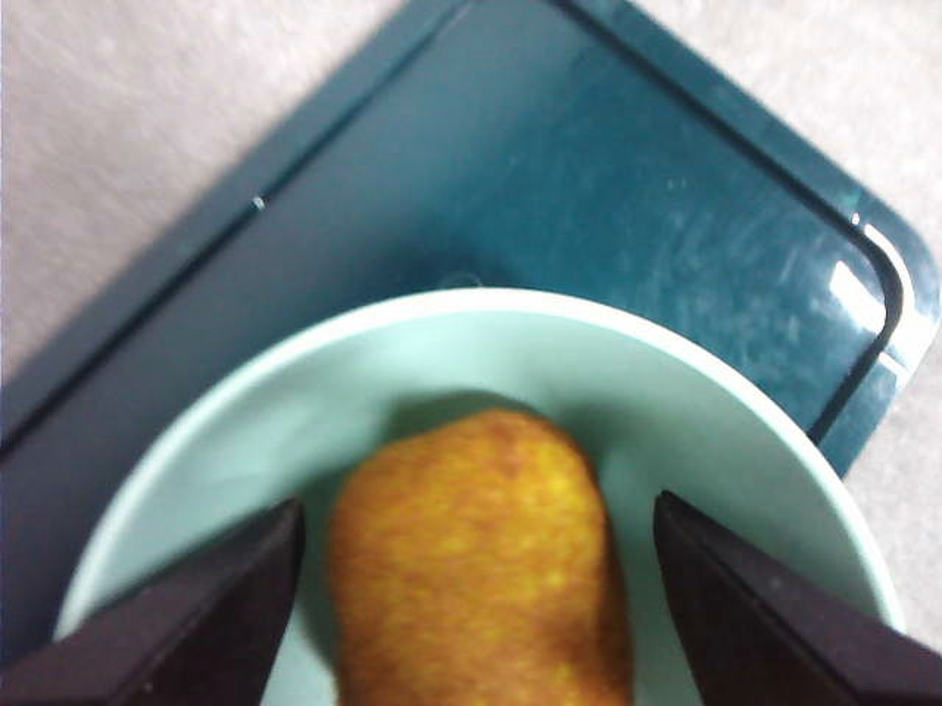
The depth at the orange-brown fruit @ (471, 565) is 0.11 meters.
